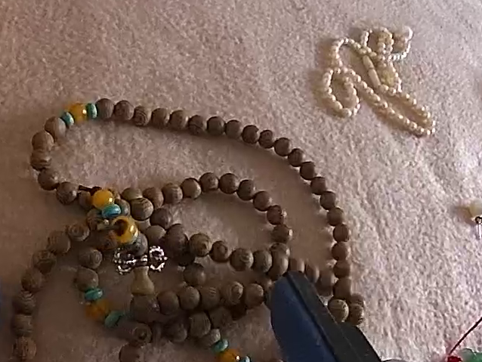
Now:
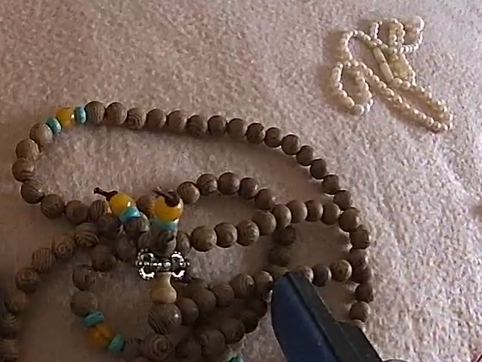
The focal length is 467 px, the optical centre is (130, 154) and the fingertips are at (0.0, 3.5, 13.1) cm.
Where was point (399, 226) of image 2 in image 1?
[380, 221]
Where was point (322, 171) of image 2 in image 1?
[310, 173]
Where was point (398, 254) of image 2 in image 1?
[379, 247]
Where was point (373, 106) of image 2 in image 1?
[360, 110]
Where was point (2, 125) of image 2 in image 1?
[18, 117]
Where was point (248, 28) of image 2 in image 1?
[245, 33]
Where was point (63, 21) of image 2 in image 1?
[74, 22]
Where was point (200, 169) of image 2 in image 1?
[199, 164]
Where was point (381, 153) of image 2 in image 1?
[366, 154]
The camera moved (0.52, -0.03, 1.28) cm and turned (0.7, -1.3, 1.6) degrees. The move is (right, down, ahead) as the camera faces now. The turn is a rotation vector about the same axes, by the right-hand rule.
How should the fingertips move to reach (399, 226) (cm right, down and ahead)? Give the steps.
Match in image 1: (380, 221)
Lens distortion: too large to triangulate
Depth: about 14.1 cm
Right of the camera: about 9.3 cm
Down from the camera: about 2.5 cm
Offset = (right, down, depth) - fingertips = (9.3, 2.5, 14.1) - (0.0, 3.5, 13.1) = (9.3, -1.0, 1.0) cm
Between the fingers? no
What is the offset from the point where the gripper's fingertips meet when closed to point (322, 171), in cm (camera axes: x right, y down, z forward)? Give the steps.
Match in image 1: (310, 173)
Lens distortion: too large to triangulate
Depth: about 14.1 cm
Right of the camera: about 6.2 cm
Down from the camera: about 0.6 cm
Offset = (right, down, depth) - fingertips = (6.2, 0.6, 14.1) - (0.0, 3.5, 13.1) = (6.2, -2.9, 1.0) cm
Between the fingers? no
